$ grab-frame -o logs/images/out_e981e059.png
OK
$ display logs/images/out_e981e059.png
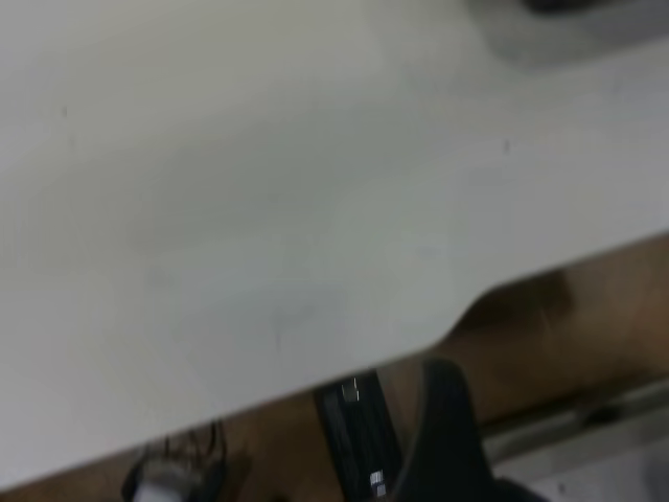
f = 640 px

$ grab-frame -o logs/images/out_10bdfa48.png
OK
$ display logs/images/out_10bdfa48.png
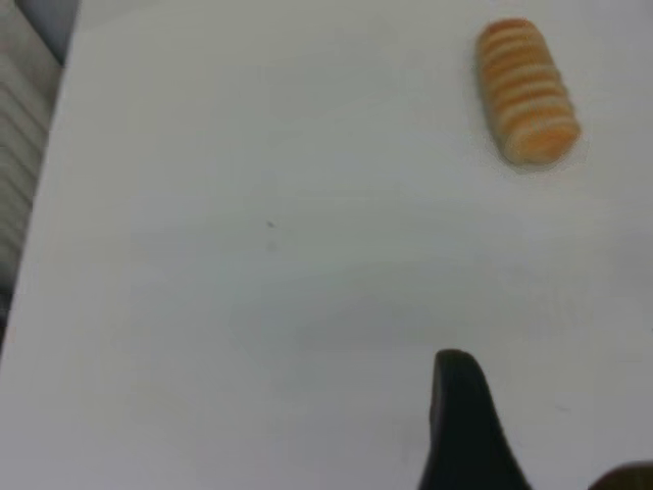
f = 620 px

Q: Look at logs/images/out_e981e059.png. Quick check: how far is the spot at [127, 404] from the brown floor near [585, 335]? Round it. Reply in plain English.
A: Straight-line distance, the spot at [127, 404] to the brown floor near [585, 335]: 105 cm.
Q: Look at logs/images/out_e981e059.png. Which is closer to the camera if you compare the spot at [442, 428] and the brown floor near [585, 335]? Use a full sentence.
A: The spot at [442, 428] and the brown floor near [585, 335] differ in depth, and the closer of them is the spot at [442, 428].
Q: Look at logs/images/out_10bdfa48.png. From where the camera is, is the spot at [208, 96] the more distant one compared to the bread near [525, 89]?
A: Yep
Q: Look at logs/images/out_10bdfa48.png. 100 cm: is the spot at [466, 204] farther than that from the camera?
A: Nope
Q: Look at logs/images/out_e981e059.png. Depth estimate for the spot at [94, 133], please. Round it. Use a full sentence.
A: From the look of it, the spot at [94, 133] is 44 cm from the camera.
